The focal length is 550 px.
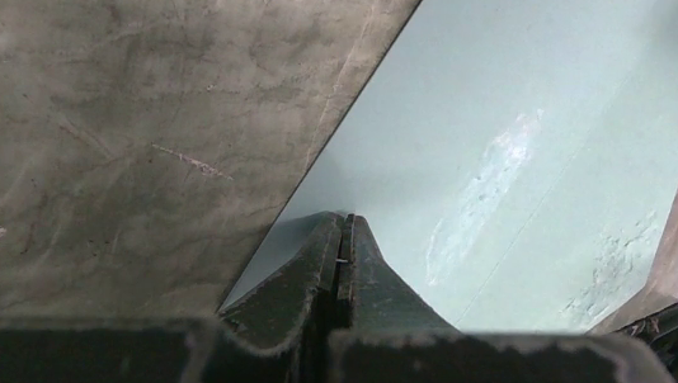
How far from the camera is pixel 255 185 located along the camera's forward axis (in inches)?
5.24

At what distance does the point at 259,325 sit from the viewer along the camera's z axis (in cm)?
7.7

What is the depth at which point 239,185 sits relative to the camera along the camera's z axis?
13.0 cm

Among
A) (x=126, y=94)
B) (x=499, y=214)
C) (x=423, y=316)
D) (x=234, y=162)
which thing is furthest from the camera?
(x=499, y=214)

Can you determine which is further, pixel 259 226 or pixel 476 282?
pixel 476 282

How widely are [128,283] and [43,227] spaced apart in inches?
0.95

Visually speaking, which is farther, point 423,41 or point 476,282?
point 476,282

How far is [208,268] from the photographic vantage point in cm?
13.7

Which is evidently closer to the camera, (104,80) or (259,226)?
(104,80)

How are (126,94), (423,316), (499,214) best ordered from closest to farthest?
(423,316) → (126,94) → (499,214)

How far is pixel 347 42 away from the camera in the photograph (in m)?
0.127

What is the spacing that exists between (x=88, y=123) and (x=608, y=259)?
28.0 cm

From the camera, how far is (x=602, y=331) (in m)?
0.355

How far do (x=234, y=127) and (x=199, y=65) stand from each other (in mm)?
17

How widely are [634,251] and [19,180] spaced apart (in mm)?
318

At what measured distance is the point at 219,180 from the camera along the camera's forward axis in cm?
12.6

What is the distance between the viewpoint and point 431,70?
0.481 feet

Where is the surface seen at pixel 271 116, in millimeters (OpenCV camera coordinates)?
(-15, -17, 126)

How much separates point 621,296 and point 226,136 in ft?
1.011

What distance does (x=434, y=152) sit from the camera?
0.164m

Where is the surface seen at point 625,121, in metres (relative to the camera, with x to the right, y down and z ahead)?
(0.124, -0.030, 0.229)

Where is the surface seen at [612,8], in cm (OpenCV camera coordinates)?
(9.5, -6.4, 18.1)
